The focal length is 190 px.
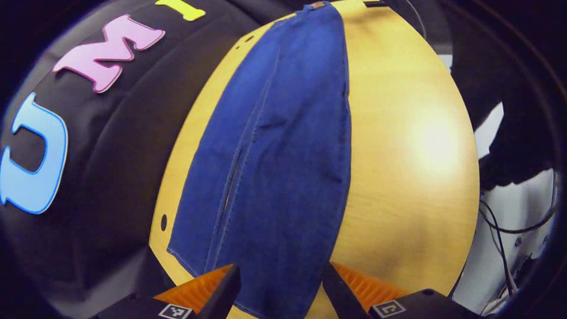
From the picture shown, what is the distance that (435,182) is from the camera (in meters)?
0.14

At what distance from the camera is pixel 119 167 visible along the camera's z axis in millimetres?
400

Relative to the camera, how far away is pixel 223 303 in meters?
0.08

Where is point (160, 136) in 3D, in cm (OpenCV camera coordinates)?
(-40.8, -9.9, 52.9)

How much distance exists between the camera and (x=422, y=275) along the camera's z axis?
0.10 m

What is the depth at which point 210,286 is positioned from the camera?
90 mm

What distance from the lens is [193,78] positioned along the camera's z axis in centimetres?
60.8

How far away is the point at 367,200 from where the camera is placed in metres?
0.17

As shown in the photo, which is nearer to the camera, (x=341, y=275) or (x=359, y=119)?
(x=341, y=275)

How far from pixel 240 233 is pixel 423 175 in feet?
0.80

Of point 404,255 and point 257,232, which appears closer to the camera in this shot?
point 404,255

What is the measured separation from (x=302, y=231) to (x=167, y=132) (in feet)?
1.93

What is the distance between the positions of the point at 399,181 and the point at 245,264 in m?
0.22

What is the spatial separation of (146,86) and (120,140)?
0.21 metres

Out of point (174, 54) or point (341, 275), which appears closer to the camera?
point (341, 275)

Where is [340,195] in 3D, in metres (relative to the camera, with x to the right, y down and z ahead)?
(0.061, 0.042, 0.189)

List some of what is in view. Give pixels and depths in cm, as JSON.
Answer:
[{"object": "yellow wooden tabletop", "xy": [407, 160], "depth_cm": 16.3}]

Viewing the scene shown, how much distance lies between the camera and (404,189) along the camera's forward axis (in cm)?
15.4
